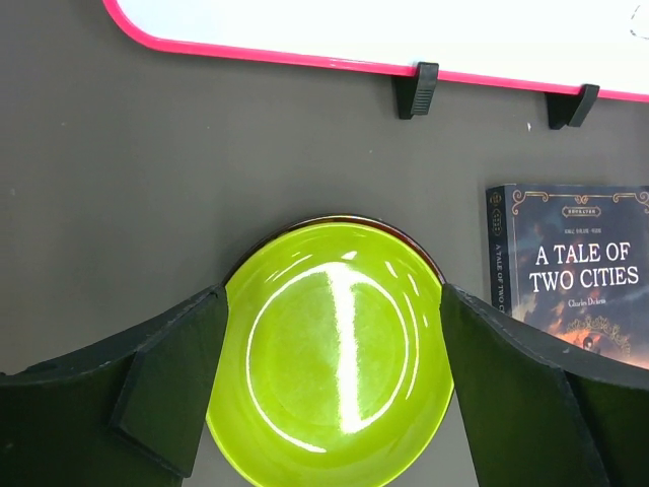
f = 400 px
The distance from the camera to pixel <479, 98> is 29 centimetres.
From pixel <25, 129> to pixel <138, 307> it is 10 centimetres.
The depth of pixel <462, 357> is 12 centimetres.
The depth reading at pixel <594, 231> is 30 centimetres.
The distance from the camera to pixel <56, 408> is 6 centimetres.
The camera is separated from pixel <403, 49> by 23 centimetres.
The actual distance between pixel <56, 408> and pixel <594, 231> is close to 34 centimetres.
